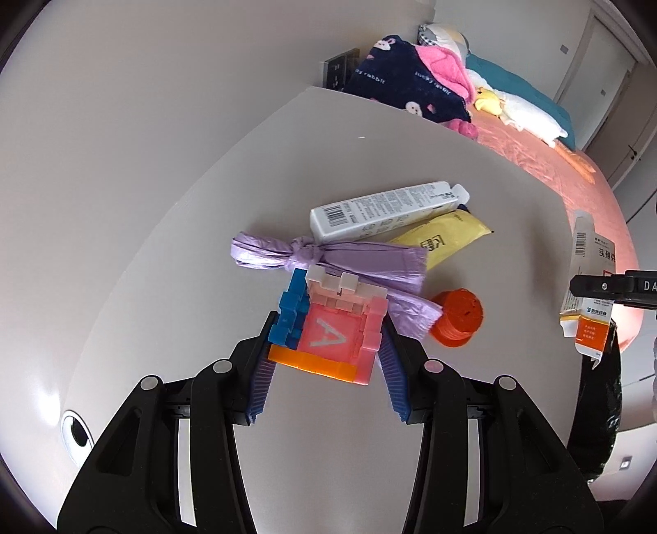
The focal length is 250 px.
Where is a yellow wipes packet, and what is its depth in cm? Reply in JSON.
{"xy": [450, 232], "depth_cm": 19.8}
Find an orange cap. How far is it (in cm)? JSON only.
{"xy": [462, 318], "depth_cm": 15.3}
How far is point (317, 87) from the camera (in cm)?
35.5
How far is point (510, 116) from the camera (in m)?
0.982
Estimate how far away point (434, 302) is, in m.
0.175
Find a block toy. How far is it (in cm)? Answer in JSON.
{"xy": [327, 330], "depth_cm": 9.5}
